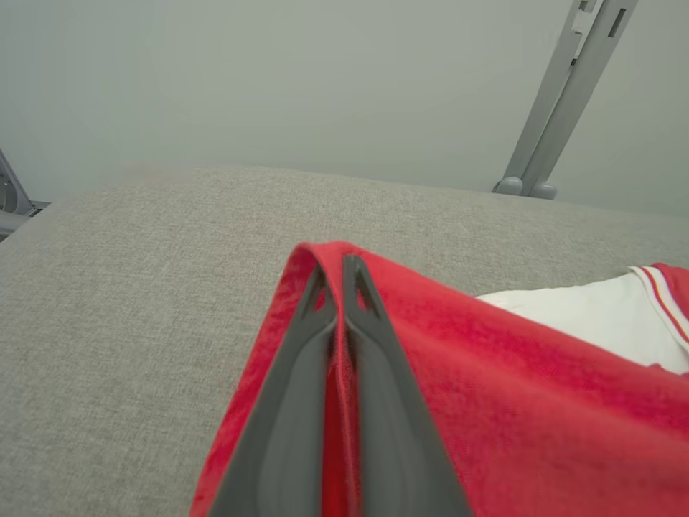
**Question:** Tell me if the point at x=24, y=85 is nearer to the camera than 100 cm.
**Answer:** yep

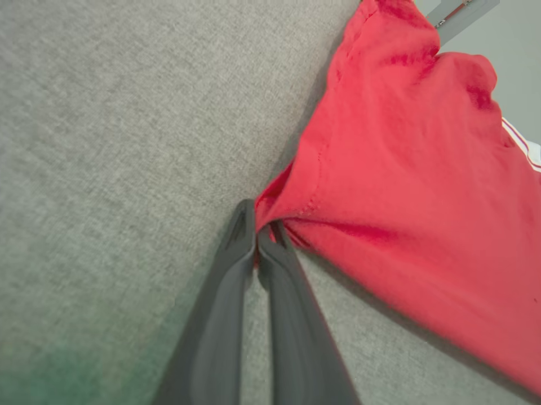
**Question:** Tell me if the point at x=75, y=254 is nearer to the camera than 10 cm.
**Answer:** yep

